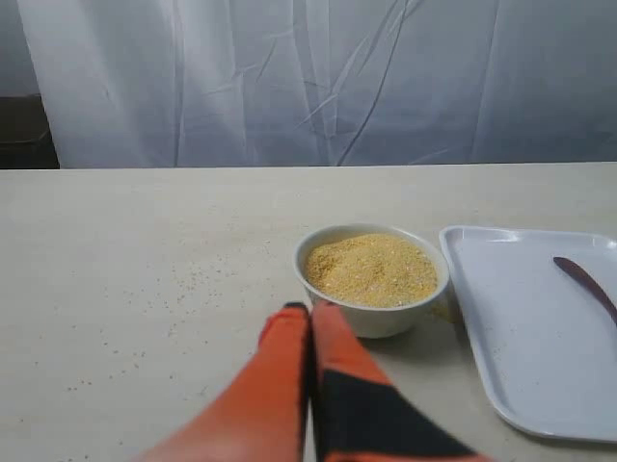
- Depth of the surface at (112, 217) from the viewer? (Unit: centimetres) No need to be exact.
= 56
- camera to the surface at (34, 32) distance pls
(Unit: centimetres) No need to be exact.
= 70
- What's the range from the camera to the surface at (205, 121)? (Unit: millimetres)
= 786
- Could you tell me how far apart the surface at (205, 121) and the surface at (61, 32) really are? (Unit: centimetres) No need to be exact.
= 24
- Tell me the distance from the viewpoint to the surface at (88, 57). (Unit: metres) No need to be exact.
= 0.72
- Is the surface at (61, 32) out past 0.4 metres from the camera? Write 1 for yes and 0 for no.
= 1
